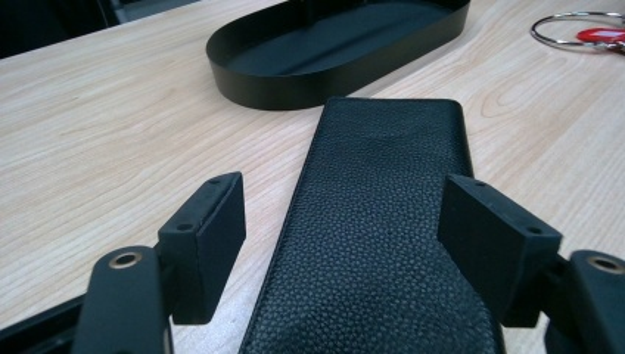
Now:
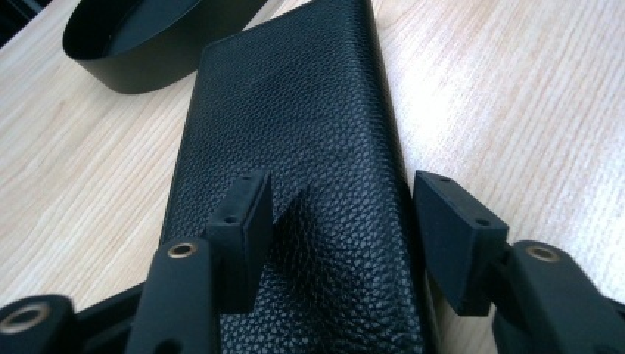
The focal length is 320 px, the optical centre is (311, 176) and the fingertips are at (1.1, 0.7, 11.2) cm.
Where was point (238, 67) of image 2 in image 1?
[358, 121]
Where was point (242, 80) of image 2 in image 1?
[361, 131]
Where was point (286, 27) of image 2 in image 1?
[401, 108]
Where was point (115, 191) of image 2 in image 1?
[221, 173]
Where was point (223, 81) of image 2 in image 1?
[344, 127]
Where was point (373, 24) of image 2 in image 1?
[464, 129]
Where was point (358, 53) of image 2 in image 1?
[457, 145]
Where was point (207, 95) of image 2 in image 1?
[330, 132]
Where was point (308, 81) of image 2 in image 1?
[413, 150]
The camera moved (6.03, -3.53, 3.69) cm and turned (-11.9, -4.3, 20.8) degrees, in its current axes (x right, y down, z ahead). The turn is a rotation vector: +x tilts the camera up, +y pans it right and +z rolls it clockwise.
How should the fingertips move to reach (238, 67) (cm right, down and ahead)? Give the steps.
Match in image 1: (358, 121)
Lens distortion: small
Without the rotation = (358, 121) rotated by (11.9, 4.3, -20.8) degrees = (349, 30)
Shift in x = 349 − 238 = 111 px
Pixels from centre = 349 − 311 = 38 px
Depth = (focal length × move right − pixels from centre × move ahead) / shift = (320 × 6.03 − 38 × 3.69) / 111 = (1929.6 − 140.22) / 111 = 1789.38 / 111 = 16.1 cm
Right of the camera = (x − centre x) × depth / focal length = (238 − 311) × 16.1 / 320 = -3.7 cm
Down from the camera = (y − centre y) × depth / focal length = (67 − 176) × 16.1 / 320 = -5.5 cm
Offset = (right, down, depth) − fingertips = (-3.7, -5.5, 16.1) − (1.1, 0.7, 11.2) = (-4.8, -6.2, 4.9) cm
Between the fingers? no
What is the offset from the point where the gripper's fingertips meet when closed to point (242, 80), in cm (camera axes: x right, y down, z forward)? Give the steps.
Match in image 1: (361, 131)
Lens distortion: small
Without the rotation = (361, 131) rotated by (11.9, 4.3, -20.8) degrees = (356, 40)
Shift in x = 356 − 242 = 114 px
Pixels from centre = 356 − 311 = 45 px
Depth = (focal length × move right − pixels from centre × move ahead) / shift = (320 × 6.03 − 45 × 3.69) / 114 = (1929.6 − 166.05) / 114 = 1763.55 / 114 = 15.5 cm
Right of the camera = (x − centre x) × depth / focal length = (242 − 311) × 15.5 / 320 = -3.3 cm
Down from the camera = (y − centre y) × depth / focal length = (80 − 176) × 15.5 / 320 = -4.7 cm
Offset = (right, down, depth) − fingertips = (-3.3, -4.7, 15.5) − (1.1, 0.7, 11.2) = (-4.4, -5.4, 4.3) cm
Between the fingers? no
